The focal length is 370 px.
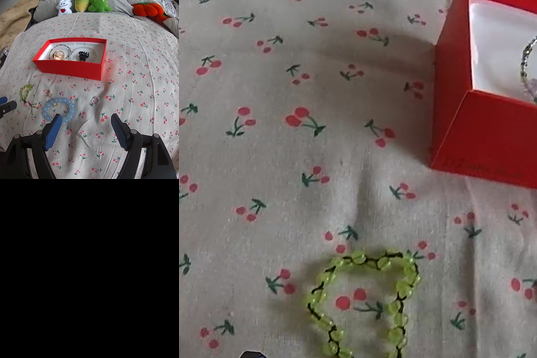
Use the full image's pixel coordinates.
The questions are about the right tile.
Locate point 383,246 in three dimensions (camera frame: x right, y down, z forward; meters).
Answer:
(0.011, 0.028, 0.181)

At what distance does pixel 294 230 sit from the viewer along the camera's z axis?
7.04 inches

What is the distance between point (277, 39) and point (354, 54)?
4.4 cm

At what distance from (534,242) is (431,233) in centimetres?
5.1

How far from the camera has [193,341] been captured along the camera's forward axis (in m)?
0.152

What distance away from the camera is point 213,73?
0.707 feet

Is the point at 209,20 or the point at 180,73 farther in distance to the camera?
the point at 209,20

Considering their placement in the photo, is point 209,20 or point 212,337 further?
point 209,20

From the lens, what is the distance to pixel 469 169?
0.668ft

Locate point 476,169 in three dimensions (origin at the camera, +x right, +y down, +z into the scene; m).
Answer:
(0.056, -0.005, 0.203)

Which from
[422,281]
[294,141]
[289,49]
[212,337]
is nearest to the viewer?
[212,337]

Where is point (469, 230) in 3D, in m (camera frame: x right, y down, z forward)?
(0.050, 0.023, 0.189)

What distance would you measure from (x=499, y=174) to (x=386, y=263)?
7.4cm

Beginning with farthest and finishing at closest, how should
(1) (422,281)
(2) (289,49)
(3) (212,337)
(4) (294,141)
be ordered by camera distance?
(2) (289,49) > (4) (294,141) > (1) (422,281) > (3) (212,337)

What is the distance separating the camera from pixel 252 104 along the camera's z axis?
20.7cm

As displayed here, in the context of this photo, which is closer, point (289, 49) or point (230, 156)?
point (230, 156)

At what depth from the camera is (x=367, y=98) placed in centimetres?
21.9

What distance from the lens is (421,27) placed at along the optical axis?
10.02 inches

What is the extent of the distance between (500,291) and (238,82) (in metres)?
0.161

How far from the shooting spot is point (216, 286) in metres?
0.164

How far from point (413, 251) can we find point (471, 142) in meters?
0.054

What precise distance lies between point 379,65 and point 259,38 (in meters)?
0.070

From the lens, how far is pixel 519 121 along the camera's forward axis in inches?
6.68
